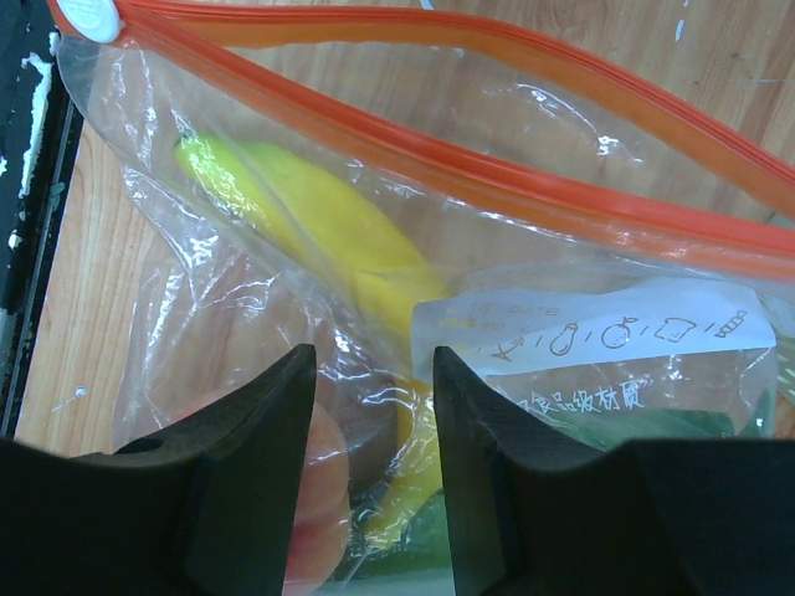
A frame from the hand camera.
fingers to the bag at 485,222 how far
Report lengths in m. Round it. Roughly 0.09 m
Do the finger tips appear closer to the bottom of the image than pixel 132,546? No
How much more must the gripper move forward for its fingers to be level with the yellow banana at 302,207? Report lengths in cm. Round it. Roughly 5 cm
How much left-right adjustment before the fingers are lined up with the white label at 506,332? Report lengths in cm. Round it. Right by 4 cm
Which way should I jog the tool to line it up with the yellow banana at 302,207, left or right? Left
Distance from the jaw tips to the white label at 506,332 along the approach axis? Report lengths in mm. Roughly 9 mm
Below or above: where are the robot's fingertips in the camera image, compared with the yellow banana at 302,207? Below
